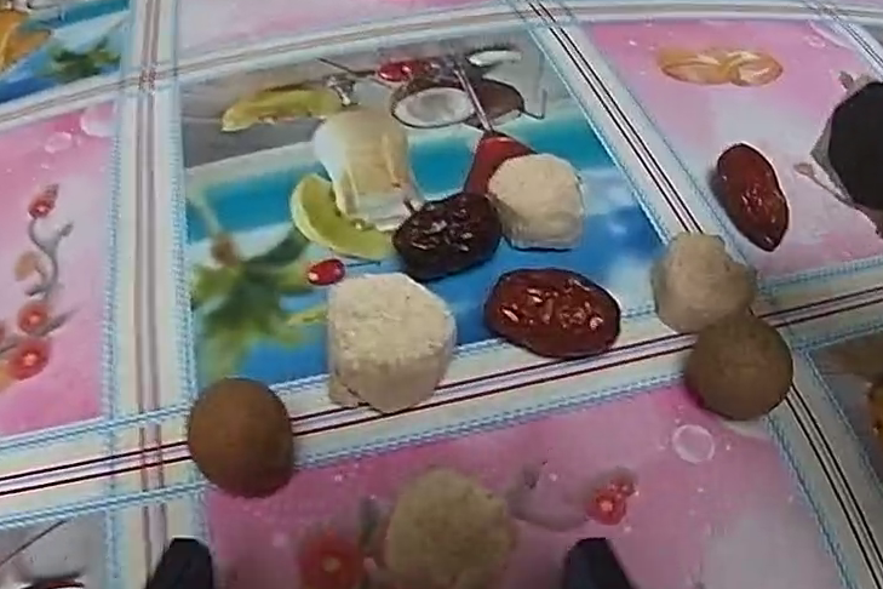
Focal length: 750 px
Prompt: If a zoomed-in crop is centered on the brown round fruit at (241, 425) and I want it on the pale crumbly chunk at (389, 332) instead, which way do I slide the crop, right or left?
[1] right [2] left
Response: [1]

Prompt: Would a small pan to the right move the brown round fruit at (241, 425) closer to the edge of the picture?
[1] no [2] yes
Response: [2]

